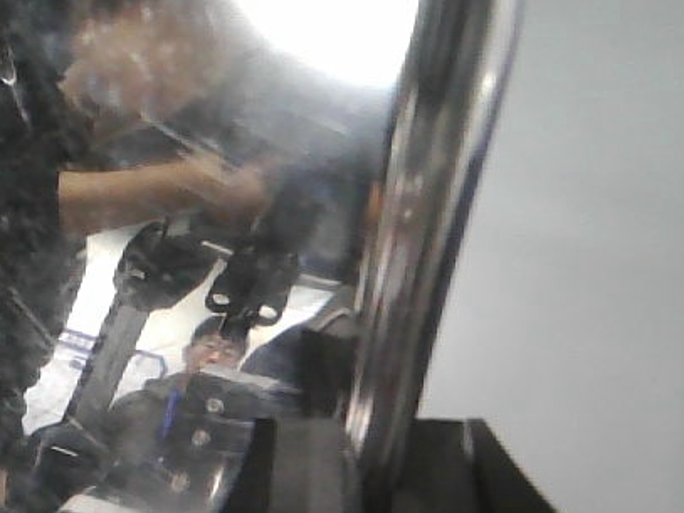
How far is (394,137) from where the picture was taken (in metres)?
0.195

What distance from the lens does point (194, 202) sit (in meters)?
0.207

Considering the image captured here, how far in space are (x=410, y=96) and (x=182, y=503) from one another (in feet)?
0.398

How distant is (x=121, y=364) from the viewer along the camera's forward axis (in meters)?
0.213

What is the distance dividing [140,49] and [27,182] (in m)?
0.043

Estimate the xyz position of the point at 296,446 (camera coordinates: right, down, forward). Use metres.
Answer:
(-0.006, 0.024, 0.105)

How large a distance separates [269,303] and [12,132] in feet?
0.245

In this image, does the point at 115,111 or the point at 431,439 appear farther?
the point at 115,111

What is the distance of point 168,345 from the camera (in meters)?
0.214

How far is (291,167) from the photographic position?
208mm

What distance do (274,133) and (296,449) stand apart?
11.6 cm

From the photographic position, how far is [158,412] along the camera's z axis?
0.214 m

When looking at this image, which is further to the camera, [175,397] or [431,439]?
[175,397]

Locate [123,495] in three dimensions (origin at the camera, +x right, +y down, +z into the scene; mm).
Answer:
(-57, 63, 221)

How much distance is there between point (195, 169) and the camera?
205mm

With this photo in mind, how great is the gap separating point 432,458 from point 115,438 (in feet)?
0.444

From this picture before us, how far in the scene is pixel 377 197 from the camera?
201 mm

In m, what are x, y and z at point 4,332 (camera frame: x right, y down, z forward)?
(-0.085, 0.019, 0.214)

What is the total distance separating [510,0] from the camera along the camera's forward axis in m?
0.247

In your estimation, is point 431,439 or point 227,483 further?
point 227,483

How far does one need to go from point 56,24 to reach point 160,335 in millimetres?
80
